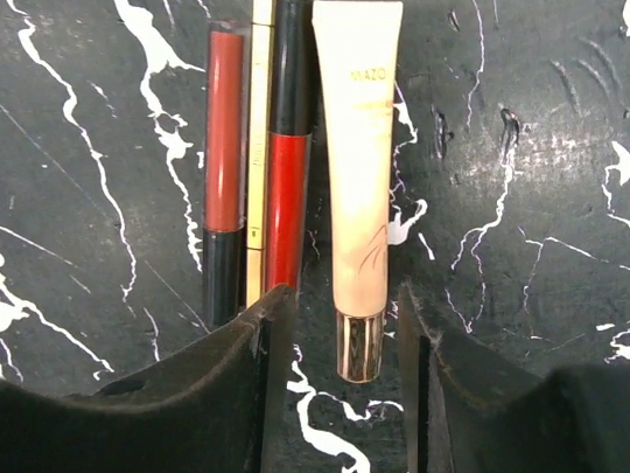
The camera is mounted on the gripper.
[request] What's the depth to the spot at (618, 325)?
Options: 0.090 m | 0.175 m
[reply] 0.175 m
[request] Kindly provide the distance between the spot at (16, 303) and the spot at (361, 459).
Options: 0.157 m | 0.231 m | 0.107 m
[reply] 0.157 m
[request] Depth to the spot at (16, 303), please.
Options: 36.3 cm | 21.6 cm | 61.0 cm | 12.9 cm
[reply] 21.6 cm
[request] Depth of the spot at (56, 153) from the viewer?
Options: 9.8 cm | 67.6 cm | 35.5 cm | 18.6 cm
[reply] 18.6 cm
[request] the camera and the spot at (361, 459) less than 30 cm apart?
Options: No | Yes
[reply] Yes
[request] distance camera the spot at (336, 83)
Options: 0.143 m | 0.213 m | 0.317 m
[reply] 0.143 m
